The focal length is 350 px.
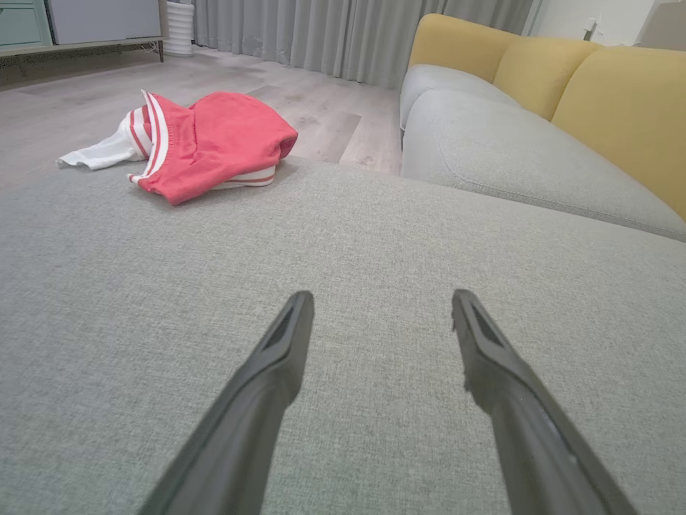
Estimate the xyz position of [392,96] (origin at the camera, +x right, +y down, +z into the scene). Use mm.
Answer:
(448, -1437, 3132)

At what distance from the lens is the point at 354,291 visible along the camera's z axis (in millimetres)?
241

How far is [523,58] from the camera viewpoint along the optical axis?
1.958 metres

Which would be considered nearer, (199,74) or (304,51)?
(199,74)

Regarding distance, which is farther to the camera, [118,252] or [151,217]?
[151,217]

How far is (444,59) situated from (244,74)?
151.6 cm

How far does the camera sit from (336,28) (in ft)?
10.956

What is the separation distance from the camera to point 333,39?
3.391 metres

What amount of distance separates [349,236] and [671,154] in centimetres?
96.4

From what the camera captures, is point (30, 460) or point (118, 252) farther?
point (118, 252)

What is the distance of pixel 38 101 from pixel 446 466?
2110 millimetres

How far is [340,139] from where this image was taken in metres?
1.823

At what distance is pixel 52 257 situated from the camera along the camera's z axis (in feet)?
0.789

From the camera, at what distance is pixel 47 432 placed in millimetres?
157

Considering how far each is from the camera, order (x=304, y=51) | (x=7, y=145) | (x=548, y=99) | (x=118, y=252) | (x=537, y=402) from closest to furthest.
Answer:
(x=537, y=402), (x=118, y=252), (x=7, y=145), (x=548, y=99), (x=304, y=51)

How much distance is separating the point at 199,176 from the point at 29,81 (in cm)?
215.7

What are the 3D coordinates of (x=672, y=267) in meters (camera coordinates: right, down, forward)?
(0.359, 0.010, 0.337)

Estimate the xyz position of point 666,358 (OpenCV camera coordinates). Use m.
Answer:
(0.234, 0.073, 0.220)

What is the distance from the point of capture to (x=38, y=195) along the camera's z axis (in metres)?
0.310

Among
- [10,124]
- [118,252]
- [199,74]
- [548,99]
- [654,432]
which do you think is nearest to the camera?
[654,432]

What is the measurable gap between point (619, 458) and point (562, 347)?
7.2 centimetres

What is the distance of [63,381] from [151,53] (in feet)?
11.201

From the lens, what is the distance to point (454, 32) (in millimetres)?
2437
